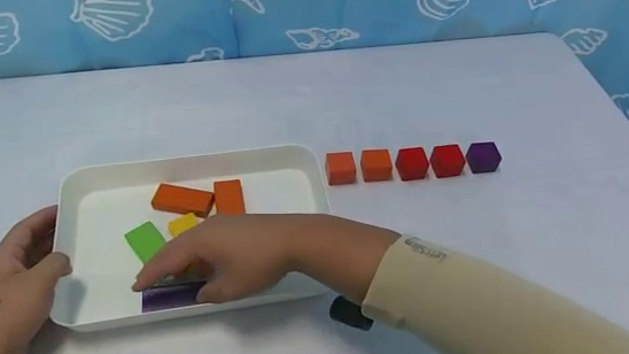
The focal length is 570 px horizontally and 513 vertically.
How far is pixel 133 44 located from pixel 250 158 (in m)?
0.251

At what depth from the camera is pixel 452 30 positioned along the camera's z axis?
82.0 cm

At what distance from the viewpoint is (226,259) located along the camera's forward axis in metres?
0.471

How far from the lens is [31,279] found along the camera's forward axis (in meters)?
0.497

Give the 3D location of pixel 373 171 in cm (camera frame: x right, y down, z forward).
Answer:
(6.8, -0.8, 66.4)

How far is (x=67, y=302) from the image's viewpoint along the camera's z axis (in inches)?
22.03

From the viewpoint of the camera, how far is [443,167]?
67.2 cm

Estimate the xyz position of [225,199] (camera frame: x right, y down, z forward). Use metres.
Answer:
(-0.097, 0.026, 0.630)

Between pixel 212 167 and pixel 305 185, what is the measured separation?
0.108 metres

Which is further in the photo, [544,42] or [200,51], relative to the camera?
[544,42]

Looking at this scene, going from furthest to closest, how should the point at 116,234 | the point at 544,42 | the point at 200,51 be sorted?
1. the point at 544,42
2. the point at 200,51
3. the point at 116,234

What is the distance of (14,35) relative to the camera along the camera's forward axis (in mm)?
672

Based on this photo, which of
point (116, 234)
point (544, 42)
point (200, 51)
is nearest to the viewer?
point (116, 234)

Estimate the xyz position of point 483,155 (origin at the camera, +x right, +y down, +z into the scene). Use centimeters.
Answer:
(20.2, -2.9, 67.7)

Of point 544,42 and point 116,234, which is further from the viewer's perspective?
point 544,42

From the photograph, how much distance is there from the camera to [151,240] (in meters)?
0.589

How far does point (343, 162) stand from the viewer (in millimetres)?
655

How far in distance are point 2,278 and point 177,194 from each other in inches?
7.42

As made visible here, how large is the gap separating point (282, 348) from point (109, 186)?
0.878 feet

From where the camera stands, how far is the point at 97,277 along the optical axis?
0.570 meters

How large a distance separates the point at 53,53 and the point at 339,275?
50.2 centimetres

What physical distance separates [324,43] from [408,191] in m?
0.278
